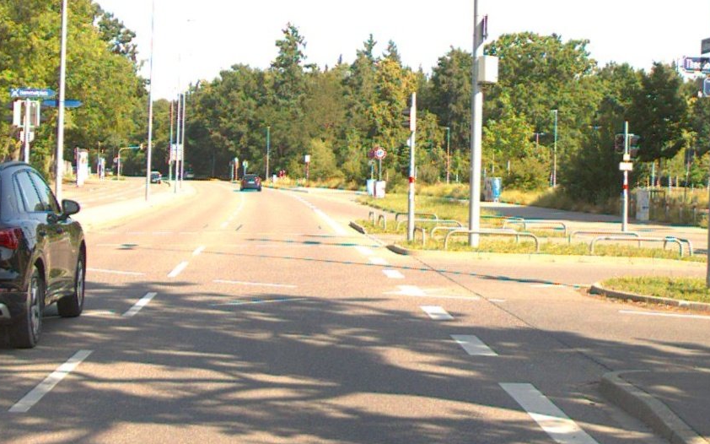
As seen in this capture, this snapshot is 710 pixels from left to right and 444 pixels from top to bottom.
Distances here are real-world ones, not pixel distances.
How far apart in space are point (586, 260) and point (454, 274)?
6.24m

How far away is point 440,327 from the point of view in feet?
45.8

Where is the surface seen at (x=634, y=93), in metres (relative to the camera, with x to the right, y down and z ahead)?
(12.43, -5.45, 60.69)

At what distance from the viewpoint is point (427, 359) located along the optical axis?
1154cm

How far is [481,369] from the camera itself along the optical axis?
435 inches

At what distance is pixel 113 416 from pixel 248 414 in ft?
2.88

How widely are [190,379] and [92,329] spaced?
333 cm

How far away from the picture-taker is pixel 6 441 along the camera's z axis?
25.0ft

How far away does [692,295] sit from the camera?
17285mm

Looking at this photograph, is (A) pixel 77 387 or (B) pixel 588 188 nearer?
(A) pixel 77 387

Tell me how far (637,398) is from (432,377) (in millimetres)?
1729

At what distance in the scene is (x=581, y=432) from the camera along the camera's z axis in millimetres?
8404

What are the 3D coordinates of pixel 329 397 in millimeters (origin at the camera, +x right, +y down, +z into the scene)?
(-180, 1157, 9502)

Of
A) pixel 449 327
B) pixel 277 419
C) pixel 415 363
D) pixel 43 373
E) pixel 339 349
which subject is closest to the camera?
pixel 277 419

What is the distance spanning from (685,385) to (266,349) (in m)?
3.81

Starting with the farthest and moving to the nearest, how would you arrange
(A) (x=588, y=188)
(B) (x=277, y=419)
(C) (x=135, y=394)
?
(A) (x=588, y=188)
(C) (x=135, y=394)
(B) (x=277, y=419)

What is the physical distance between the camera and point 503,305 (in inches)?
644

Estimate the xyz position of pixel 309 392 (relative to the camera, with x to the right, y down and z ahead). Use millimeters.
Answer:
(-328, 1148, 9701)

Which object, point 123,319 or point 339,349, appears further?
point 123,319

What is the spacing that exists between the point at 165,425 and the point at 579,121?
5692 cm

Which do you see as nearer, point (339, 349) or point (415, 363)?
point (415, 363)

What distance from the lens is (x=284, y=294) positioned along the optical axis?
17.6m

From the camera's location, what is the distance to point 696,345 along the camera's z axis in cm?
1304
